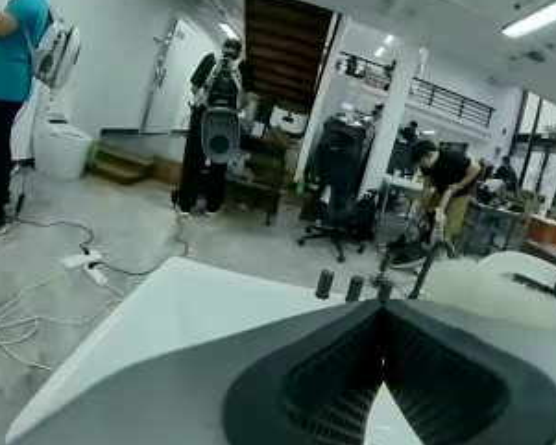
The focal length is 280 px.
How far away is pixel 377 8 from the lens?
2463 mm

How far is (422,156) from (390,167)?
1137 mm

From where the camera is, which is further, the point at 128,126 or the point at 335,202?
the point at 128,126

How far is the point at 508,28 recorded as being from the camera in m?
1.478

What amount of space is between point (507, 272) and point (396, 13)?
337.7 cm

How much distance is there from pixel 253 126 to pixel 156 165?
128.2 cm

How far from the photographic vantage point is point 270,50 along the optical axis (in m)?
3.945

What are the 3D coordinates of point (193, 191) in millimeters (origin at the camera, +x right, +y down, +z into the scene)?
(-777, -268, 2660)

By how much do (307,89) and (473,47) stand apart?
280.9 centimetres

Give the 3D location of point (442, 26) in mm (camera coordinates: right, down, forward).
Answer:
(1824, -2347, 2413)

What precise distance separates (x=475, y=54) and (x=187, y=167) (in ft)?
11.683

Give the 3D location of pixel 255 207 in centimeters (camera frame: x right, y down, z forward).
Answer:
(-25.7, -16.7, 336.2)

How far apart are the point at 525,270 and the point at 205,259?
2076 millimetres

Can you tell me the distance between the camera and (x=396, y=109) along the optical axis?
2858mm

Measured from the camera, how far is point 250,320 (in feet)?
2.595

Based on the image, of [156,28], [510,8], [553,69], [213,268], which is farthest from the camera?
[156,28]

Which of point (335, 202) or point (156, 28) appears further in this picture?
point (156, 28)

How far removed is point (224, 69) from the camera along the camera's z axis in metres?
2.186

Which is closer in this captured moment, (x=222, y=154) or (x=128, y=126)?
(x=222, y=154)

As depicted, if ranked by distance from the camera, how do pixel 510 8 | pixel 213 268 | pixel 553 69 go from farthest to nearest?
pixel 553 69 > pixel 510 8 > pixel 213 268

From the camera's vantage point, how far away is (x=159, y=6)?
3.401 metres

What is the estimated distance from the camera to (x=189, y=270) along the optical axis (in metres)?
0.898

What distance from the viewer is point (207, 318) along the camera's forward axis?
763mm
